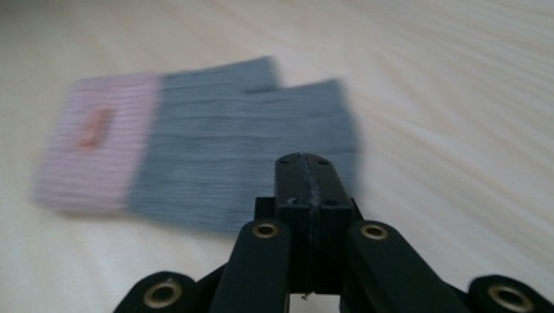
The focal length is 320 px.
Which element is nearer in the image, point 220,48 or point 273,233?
point 273,233

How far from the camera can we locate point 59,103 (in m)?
0.191

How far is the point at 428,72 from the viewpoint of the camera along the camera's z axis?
0.180 metres

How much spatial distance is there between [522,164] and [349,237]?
0.418ft

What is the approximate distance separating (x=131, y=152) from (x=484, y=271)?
17.0 centimetres

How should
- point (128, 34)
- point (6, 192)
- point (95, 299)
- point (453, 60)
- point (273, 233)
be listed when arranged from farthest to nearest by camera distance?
point (128, 34) > point (453, 60) > point (6, 192) > point (95, 299) > point (273, 233)

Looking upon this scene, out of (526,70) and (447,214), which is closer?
(447,214)

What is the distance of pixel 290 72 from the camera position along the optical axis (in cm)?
18.7

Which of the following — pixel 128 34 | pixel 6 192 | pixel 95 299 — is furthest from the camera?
pixel 128 34

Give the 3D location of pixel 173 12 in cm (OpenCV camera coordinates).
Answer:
(-7.4, -10.4, 22.5)

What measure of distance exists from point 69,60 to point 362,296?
0.768 ft

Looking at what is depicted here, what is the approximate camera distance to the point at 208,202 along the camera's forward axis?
0.485 feet

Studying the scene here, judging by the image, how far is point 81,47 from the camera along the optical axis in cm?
21.6

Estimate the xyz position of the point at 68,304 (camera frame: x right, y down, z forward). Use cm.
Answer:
(-8.8, 6.2, 13.1)

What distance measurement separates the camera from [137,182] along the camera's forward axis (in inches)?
6.20

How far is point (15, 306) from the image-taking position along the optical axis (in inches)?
5.20

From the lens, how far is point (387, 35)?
0.197m

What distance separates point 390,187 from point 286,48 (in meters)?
0.106

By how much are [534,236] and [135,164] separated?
183 mm

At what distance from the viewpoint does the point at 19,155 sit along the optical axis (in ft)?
0.568

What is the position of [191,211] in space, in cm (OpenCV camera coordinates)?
(-4.0, 2.6, 14.7)

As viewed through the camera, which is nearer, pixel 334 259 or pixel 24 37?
pixel 334 259

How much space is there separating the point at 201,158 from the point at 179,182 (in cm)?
1.6
